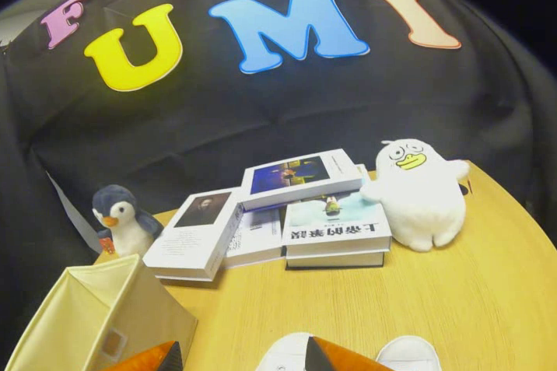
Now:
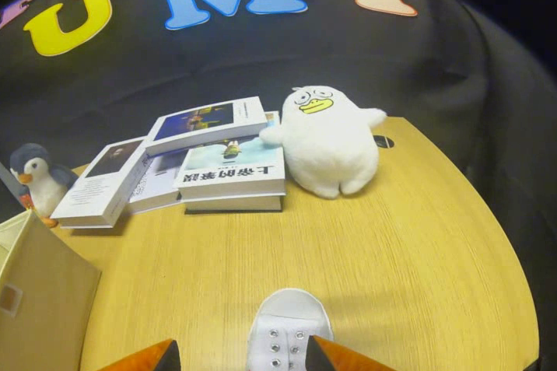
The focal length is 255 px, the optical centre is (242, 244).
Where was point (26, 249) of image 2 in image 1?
[133, 295]
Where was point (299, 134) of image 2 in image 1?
[397, 190]
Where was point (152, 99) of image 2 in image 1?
[232, 145]
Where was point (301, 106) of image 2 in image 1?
[397, 161]
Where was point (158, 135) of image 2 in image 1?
[253, 189]
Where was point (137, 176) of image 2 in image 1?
[231, 229]
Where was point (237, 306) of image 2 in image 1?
hidden
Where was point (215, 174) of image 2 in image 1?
[323, 232]
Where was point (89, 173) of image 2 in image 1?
[178, 222]
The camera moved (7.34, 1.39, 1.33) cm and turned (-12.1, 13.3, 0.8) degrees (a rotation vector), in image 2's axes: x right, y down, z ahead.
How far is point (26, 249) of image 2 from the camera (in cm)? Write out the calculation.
Match in image 1: (133, 295)
Lens distortion: too large to triangulate
Depth by eye ≈ 23.5 cm
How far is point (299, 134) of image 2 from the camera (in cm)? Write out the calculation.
Match in image 1: (397, 190)
Lens distortion: too large to triangulate
Depth by eye ≈ 33.0 cm
